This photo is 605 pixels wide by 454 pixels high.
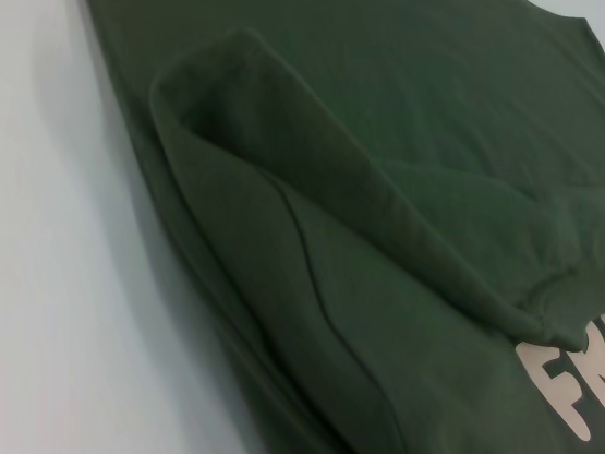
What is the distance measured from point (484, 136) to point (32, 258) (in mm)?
281

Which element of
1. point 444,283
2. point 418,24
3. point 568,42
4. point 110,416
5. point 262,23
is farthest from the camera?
point 568,42

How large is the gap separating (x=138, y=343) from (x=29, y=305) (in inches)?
1.28

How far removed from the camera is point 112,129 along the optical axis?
9.51 inches

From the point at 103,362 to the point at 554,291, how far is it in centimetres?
23.2

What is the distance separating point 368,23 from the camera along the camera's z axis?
1.330 feet

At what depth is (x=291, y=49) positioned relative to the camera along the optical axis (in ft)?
1.121

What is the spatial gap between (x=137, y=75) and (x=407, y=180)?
13.8 centimetres

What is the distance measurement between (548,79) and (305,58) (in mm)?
247

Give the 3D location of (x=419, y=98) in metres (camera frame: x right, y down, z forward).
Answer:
(0.067, -0.074, 0.382)

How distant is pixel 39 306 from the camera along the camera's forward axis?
18.6cm

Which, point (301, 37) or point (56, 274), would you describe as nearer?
point (56, 274)

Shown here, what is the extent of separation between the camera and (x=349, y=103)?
0.344 meters

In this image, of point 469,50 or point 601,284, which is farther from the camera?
point 469,50

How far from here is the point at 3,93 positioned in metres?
0.222

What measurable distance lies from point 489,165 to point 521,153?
0.139ft

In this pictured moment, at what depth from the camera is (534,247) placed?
34.7cm

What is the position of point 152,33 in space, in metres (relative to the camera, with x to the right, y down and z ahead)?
(-0.064, -0.083, 0.283)

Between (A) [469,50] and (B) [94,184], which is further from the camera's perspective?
(A) [469,50]

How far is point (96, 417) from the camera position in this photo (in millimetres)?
178

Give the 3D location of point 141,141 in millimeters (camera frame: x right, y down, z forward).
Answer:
(-58, -31, 238)

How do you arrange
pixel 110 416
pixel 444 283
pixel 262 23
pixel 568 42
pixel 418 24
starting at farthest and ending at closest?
pixel 568 42
pixel 418 24
pixel 262 23
pixel 444 283
pixel 110 416

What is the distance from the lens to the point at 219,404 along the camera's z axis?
7.97 inches
